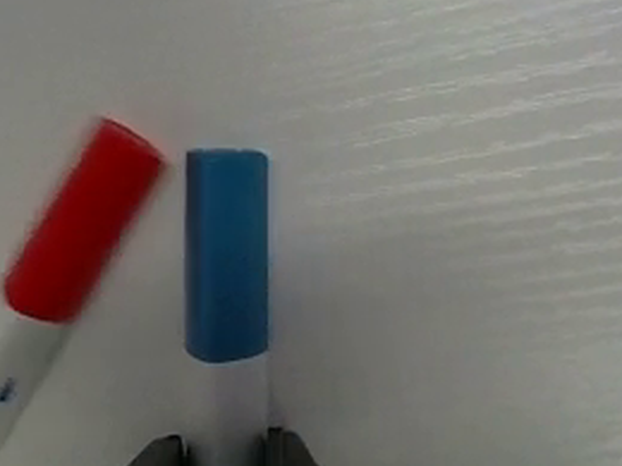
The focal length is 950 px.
depth reading for point (x=235, y=362) - 14.1 cm
camera range to point (x=596, y=120) - 13.8 cm
point (x=309, y=278) camera depth - 14.4 cm
sensor-to-point (x=27, y=438) distance - 15.0 cm
point (x=364, y=206) distance from lens - 14.2 cm
camera-to-point (x=601, y=438) distance - 14.3 cm
estimated depth of point (x=587, y=252) - 14.0 cm
